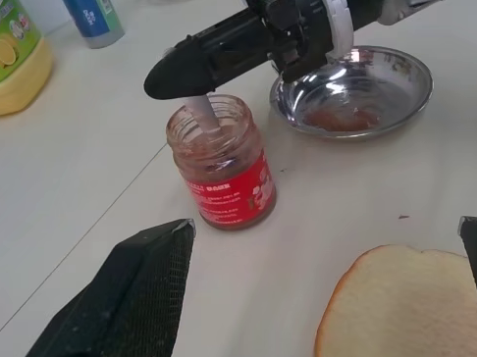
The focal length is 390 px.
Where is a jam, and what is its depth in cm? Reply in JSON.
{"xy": [220, 164], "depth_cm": 22.5}
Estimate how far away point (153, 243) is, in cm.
7.8
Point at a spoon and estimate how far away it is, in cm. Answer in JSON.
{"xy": [201, 118], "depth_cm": 22.6}
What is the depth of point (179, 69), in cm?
20.9
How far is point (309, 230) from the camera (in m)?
0.26
